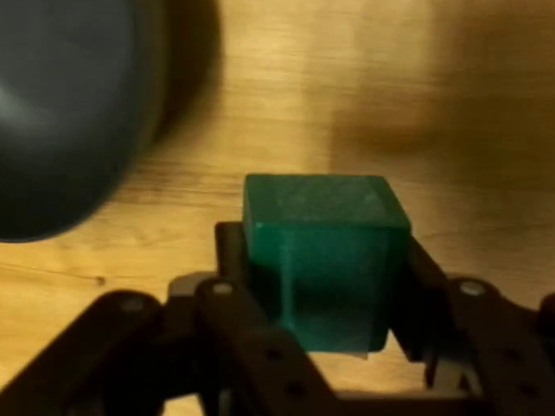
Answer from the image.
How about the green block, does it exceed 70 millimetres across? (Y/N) N
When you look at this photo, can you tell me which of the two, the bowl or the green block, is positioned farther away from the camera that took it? bowl
